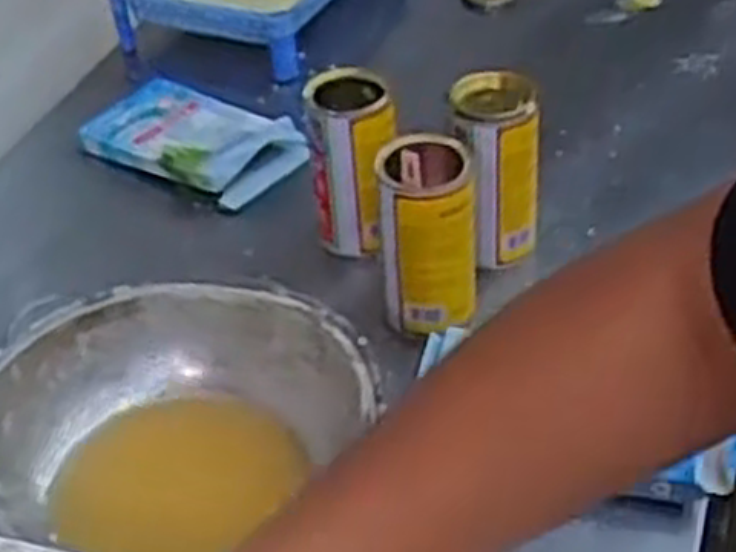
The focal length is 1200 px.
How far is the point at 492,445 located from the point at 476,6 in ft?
2.889

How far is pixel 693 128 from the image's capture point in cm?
111.1

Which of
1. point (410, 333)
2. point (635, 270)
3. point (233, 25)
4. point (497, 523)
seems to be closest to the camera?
point (635, 270)

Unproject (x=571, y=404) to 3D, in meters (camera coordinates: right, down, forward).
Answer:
(0.076, 0.048, 0.453)

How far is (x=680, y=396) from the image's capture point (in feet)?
1.489

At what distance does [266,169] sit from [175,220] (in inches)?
3.65

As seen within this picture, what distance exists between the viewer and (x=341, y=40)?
132.7cm

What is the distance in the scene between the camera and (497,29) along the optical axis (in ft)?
4.027

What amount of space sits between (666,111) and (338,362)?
49.3cm

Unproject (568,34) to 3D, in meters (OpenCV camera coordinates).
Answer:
(0.199, -0.241, 1.201)

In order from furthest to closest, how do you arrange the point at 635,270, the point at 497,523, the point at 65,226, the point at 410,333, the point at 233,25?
the point at 233,25 → the point at 65,226 → the point at 410,333 → the point at 497,523 → the point at 635,270

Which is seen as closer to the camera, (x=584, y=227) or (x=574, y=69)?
(x=584, y=227)

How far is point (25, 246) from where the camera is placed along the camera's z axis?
1024 mm

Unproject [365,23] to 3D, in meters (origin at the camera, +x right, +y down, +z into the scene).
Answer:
(-0.003, -0.285, 1.356)

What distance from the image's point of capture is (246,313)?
799 millimetres

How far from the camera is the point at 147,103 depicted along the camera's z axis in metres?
1.173

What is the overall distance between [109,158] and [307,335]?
17.02 inches

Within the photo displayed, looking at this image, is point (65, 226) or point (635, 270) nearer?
point (635, 270)

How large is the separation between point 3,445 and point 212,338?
15.0cm

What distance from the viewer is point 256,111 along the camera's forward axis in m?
1.135

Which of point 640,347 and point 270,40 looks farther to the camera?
point 270,40

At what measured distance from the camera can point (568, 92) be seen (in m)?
1.119

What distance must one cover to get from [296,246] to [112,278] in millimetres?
160
